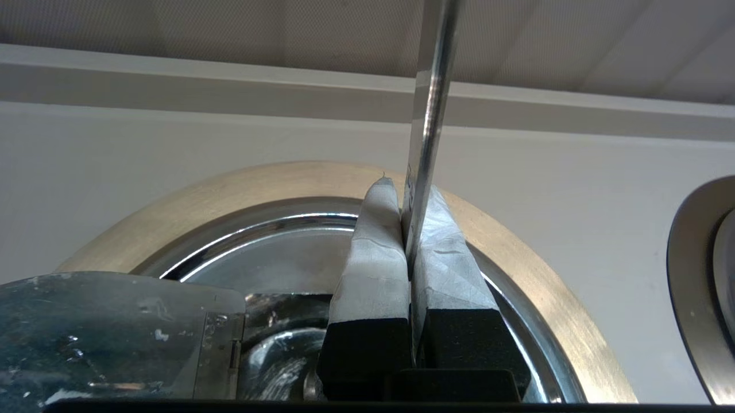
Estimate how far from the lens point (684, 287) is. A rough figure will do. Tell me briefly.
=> Estimated at 0.24 meters.
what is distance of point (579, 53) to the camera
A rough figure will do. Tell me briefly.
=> I'd estimate 0.27 meters.
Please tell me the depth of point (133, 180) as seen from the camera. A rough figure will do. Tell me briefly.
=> Maybe 0.22 meters.
